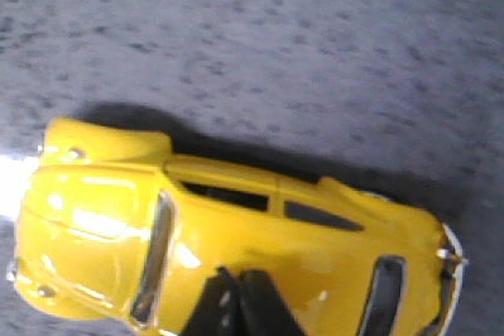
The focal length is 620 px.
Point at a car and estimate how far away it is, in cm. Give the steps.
Position in the image: (126, 222)
Endpoints: (22, 201), (451, 316)
Apparent size = sqrt((451 - 22)^2 + (316 - 201)^2) = 444 px
True size: about 10.0 cm
Depth = focal length * true size / apparent size = 620 * 10.0 / 444 = 14.0 cm
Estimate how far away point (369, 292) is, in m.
0.130
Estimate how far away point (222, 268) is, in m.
0.119
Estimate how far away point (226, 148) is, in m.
0.154
